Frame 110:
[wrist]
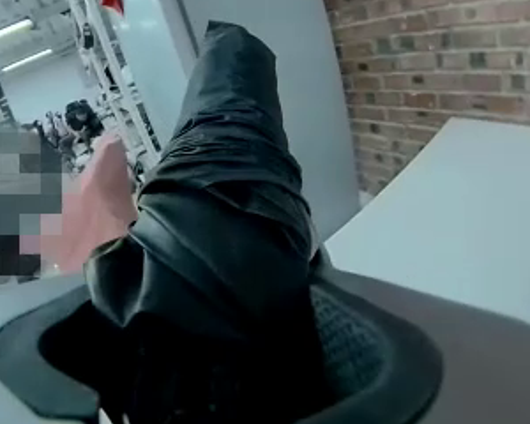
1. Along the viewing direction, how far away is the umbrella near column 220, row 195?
~0.098 m
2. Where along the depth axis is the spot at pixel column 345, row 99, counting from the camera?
~0.972 m
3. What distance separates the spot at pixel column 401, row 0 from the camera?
~0.588 m
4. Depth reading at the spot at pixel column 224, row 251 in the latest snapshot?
~0.089 m
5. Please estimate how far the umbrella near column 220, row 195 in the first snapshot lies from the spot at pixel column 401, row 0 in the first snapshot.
~0.860 m
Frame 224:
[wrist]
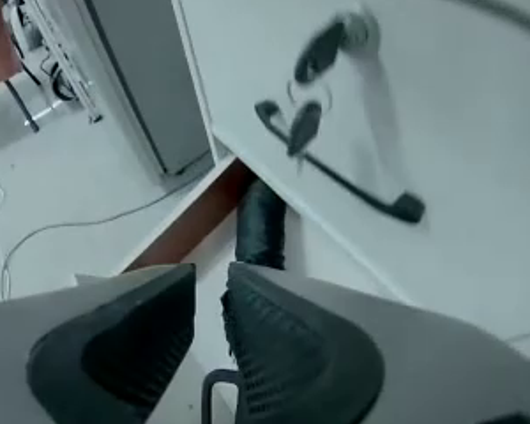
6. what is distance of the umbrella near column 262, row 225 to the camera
~0.346 m
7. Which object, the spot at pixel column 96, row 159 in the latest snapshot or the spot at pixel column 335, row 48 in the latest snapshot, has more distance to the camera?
the spot at pixel column 96, row 159 in the latest snapshot
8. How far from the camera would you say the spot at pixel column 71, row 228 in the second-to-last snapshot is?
~1.172 m
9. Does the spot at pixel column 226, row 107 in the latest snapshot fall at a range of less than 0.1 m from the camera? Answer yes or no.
no
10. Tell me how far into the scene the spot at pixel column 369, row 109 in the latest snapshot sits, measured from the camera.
~0.120 m
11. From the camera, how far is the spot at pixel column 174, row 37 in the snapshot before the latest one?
~0.455 m
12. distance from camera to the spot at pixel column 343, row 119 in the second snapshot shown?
~0.136 m
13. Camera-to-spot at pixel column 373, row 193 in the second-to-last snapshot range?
~1.157 m
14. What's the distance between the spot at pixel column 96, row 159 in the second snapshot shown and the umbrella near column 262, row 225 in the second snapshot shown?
~0.860 m
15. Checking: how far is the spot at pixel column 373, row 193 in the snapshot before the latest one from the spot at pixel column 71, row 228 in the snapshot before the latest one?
~1.447 m
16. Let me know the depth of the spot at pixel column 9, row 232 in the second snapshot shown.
~0.730 m
